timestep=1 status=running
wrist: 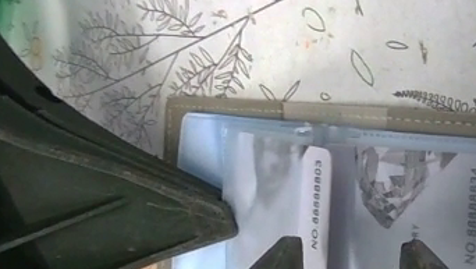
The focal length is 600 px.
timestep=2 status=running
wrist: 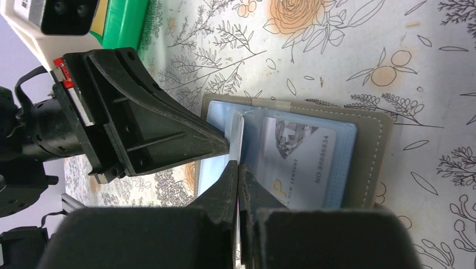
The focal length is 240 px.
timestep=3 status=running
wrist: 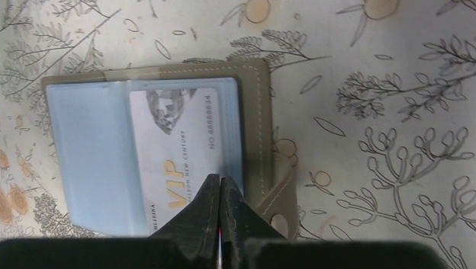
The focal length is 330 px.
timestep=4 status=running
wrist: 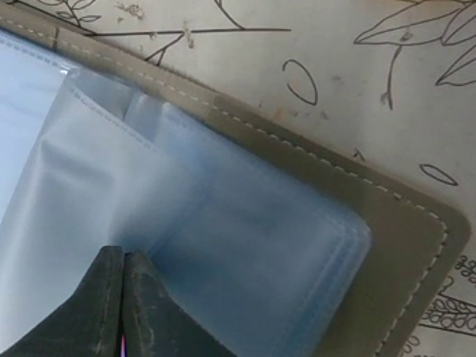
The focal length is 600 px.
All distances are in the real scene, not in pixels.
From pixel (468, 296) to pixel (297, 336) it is 0.035 m.
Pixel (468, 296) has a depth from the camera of 0.127 m.
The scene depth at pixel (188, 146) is 0.137 m.
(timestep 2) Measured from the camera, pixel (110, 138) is 0.187 m away.
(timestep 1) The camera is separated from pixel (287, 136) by 0.195 m.
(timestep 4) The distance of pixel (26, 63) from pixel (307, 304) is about 0.088 m.
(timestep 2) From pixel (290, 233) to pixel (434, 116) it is 0.120 m.
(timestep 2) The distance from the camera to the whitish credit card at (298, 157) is 0.150 m.
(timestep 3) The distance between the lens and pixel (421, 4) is 0.112 m.
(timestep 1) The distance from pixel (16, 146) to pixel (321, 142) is 0.098 m.
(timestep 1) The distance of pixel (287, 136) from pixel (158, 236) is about 0.056 m.
